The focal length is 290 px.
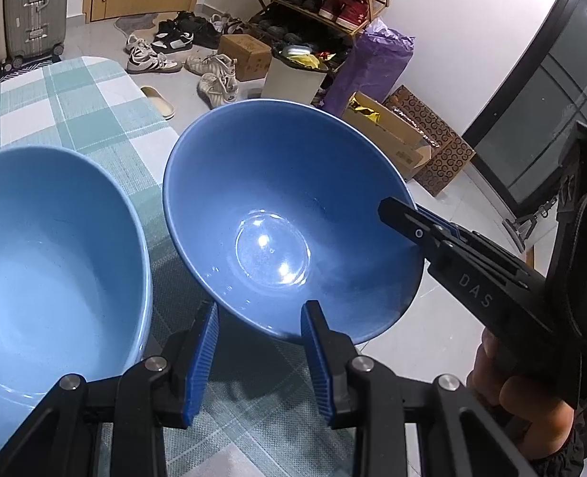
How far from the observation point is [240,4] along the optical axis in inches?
73.96

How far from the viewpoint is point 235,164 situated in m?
0.19

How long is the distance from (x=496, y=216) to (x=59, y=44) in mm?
3457

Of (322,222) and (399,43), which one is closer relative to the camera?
(322,222)

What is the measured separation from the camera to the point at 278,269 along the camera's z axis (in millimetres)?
200

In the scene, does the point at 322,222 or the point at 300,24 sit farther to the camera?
the point at 300,24

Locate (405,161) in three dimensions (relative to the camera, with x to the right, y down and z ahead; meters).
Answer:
(0.464, -0.309, 1.103)

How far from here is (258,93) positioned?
1451mm

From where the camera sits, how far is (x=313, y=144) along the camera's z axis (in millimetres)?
213

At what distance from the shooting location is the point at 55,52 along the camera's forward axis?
1093mm

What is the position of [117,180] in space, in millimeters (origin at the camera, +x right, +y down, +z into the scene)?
(-193, -64, 275)

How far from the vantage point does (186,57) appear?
4.899ft

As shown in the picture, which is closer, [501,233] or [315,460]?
[315,460]

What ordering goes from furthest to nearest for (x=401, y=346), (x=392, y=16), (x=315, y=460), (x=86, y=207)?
(x=392, y=16) > (x=401, y=346) > (x=315, y=460) > (x=86, y=207)

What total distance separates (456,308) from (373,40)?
1326 mm

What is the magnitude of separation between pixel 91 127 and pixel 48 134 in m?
0.07

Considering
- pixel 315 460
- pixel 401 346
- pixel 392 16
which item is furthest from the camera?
pixel 392 16

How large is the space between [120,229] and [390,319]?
0.17 metres

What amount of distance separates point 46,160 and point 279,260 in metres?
0.18

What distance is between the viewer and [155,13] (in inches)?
74.68

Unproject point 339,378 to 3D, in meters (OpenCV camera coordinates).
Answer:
(0.014, 0.039, 0.073)

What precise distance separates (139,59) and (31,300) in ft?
5.38

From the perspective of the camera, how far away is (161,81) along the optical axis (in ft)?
4.21
